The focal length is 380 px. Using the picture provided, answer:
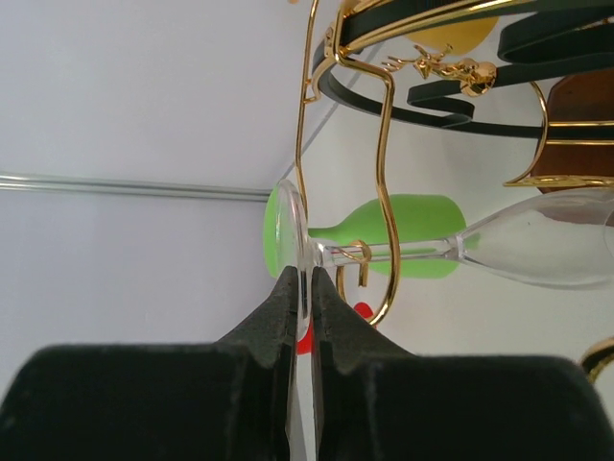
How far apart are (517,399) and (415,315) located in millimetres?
530

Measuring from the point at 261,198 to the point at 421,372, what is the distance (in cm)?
108.7

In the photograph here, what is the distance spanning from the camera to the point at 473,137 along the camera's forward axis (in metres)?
0.452

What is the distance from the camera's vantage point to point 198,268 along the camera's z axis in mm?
965

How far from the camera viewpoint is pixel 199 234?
1000 mm

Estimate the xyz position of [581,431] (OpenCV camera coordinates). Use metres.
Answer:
(0.022, 0.016, 0.030)

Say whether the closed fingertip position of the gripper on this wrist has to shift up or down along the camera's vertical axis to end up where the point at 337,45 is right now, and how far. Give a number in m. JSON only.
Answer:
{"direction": "up", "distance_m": 0.095}

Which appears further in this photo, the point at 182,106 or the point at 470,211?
the point at 182,106

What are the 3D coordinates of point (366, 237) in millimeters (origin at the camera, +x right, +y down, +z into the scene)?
(47, 6, 316)

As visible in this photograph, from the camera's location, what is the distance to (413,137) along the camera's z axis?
1.790 ft

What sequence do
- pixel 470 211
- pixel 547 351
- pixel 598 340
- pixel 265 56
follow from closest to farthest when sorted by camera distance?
pixel 598 340 < pixel 547 351 < pixel 470 211 < pixel 265 56

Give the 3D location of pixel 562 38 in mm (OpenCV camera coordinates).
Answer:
(92, -70, 135)

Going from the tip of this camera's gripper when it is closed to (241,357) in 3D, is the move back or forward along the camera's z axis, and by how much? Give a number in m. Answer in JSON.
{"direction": "back", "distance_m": 0.115}

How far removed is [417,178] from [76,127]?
65.5 cm

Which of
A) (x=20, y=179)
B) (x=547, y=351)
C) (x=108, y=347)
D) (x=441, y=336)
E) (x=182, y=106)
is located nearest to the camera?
(x=108, y=347)

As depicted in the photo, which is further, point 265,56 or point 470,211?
point 265,56

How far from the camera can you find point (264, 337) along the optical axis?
0.081 m

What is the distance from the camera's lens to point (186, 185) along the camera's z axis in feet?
3.293

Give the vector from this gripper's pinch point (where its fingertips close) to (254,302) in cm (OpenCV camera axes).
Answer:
(-14.5, 17.3, 84.4)

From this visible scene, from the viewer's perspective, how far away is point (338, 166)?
74.2 cm

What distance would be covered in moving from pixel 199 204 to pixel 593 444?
1.057 meters

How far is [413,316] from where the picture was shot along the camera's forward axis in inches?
21.10

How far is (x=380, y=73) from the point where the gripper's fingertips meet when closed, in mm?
96

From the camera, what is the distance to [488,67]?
0.189m

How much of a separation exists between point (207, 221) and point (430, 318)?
0.695 meters

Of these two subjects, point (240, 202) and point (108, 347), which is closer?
point (108, 347)

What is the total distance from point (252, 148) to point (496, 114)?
58.7 cm
